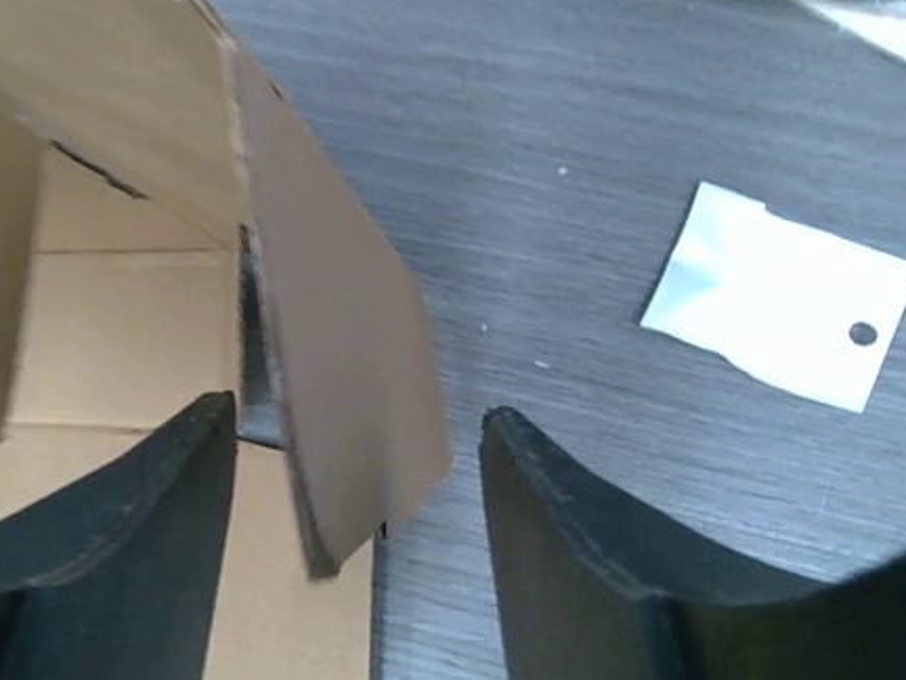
Prompt: Would the white paper tag @ (x=793, y=301) go between two walls 3 cm apart? True or false?
Response: False

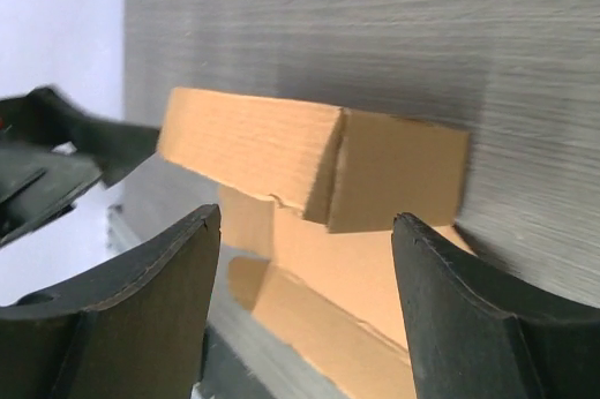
Prompt: Would the cardboard @ (x=349, y=168) go between two walls 8 cm apart? True or false?
Response: True

